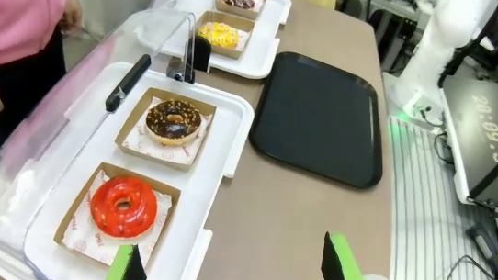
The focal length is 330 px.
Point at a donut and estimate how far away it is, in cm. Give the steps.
Location: (124, 204)
Edges: (90, 207), (156, 207)
Size in pixels = 156 - 90 = 66 px
Actual size: about 9.1 cm
Distance = focal length * actual size / size in pixels = 330 * 9.1 / 66 = 45.5 cm
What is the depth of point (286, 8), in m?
0.898
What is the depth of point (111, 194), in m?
0.440
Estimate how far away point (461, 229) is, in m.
0.677
